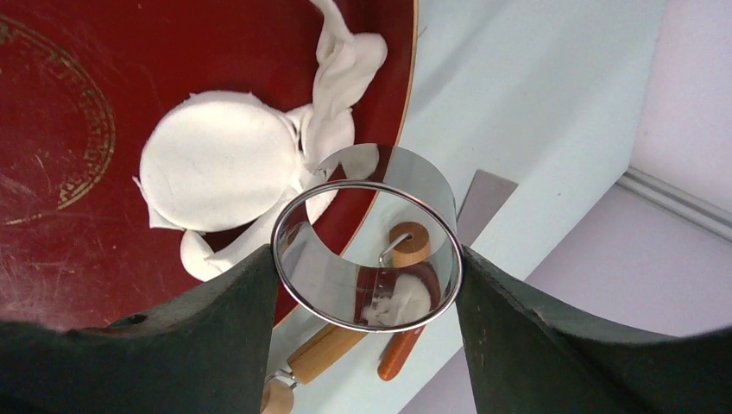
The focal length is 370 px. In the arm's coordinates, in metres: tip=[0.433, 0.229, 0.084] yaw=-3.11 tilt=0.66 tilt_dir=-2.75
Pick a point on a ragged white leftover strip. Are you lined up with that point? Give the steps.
Ragged white leftover strip: pixel (344, 69)
Spot straight below the gripper: (301, 185)
Gap right in the image ≈ 0.026 m
Gap up in the image ≈ 0.054 m
Image right, in the arm's axes = (cos(yaw), sin(yaw)) = (cos(-3.11), sin(-3.11)) = (-1.000, -0.032)
Image up, in the arm's axes = (-sin(yaw), cos(yaw)) = (0.032, -1.000)
Move = gap right × image right + gap up × image up = 0.026 × (-1.000, -0.032) + 0.054 × (0.032, -1.000) = (-0.024, -0.055) m
Goal = tip + move = (0.433, 0.229) + (-0.024, -0.055) = (0.409, 0.174) m
Distance to move = √((-0.024)² + (-0.055)²) = 0.060 m
Lined up (within 0.02 m)? 0.060 ≥ 0.02, so no
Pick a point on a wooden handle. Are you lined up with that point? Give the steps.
Wooden handle: pixel (324, 348)
Spot straight below the gripper: (301, 185)
Gap right in the image ≈ -0.003 m
Gap up in the image ≈ -0.137 m
Image right, in the arm's axes = (cos(yaw), sin(yaw)) = (cos(-3.11), sin(-3.11)) = (-1.000, -0.032)
Image up, in the arm's axes = (-sin(yaw), cos(yaw)) = (0.032, -1.000)
Move = gap right × image right + gap up × image up = -0.003 × (-1.000, -0.032) + (-0.137) × (0.032, -1.000) = (-0.001, 0.137) m
Goal = tip + move = (0.433, 0.229) + (-0.001, 0.137) = (0.432, 0.366) m
Distance to move = √((-0.001)² + 0.137²) = 0.137 m
Lined up (within 0.02 m)? 0.137 ≥ 0.02, so no
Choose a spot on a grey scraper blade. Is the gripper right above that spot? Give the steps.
Grey scraper blade: pixel (485, 194)
Spot straight below the gripper: (301, 185)
Gap right in the image ≈ 0.178 m
Gap up in the image ≈ -0.089 m
Image right, in the arm's axes = (cos(yaw), sin(yaw)) = (cos(-3.11), sin(-3.11)) = (-1.000, -0.032)
Image up, in the arm's axes = (-sin(yaw), cos(yaw)) = (0.032, -1.000)
Move = gap right × image right + gap up × image up = 0.178 × (-1.000, -0.032) + (-0.089) × (0.032, -1.000) = (-0.181, 0.083) m
Goal = tip + move = (0.433, 0.229) + (-0.181, 0.083) = (0.252, 0.312) m
Distance to move = √((-0.181)² + 0.083²) = 0.199 m
Lined up (within 0.02 m)? 0.199 ≥ 0.02, so no
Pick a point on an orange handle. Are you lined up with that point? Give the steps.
Orange handle: pixel (398, 360)
Spot straight below the gripper: (301, 185)
Gap right in the image ≈ 0.082 m
Gap up in the image ≈ -0.257 m
Image right, in the arm's axes = (cos(yaw), sin(yaw)) = (cos(-3.11), sin(-3.11)) = (-1.000, -0.032)
Image up, in the arm's axes = (-sin(yaw), cos(yaw)) = (0.032, -1.000)
Move = gap right × image right + gap up × image up = 0.082 × (-1.000, -0.032) + (-0.257) × (0.032, -1.000) = (-0.090, 0.254) m
Goal = tip + move = (0.433, 0.229) + (-0.090, 0.254) = (0.343, 0.483) m
Distance to move = √((-0.090)² + 0.254²) = 0.269 m
Lined up (within 0.02 m)? 0.269 ≥ 0.02, so no
